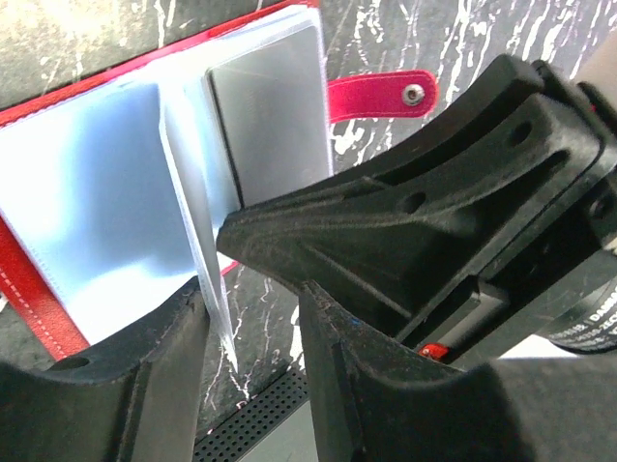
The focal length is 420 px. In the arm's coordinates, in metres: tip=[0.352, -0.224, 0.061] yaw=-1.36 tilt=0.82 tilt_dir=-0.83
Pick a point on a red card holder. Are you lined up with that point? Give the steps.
Red card holder: at (365, 96)
Where the gripper would land if lowered straight down: (190, 245)
Gap right in the image ≈ 0.097 m
Gap up in the image ≈ 0.050 m
Image right, in the arm's axes = (cos(yaw), sin(yaw)) = (cos(-1.36), sin(-1.36)) = (0.209, -0.978)
Image up, in the arm's axes = (-sin(yaw), cos(yaw)) = (0.978, 0.209)
Move = gap right · image right + gap up · image up = 0.097 · (0.209, -0.978) + 0.050 · (0.978, 0.209) = (0.069, -0.084) m
Goal = tip + move = (0.352, -0.224) + (0.069, -0.084) = (0.421, -0.308) m
Distance to move = √(0.069² + (-0.084)²) = 0.109 m
Lined up (within 0.02 m)? 0.109 ≥ 0.02, so no
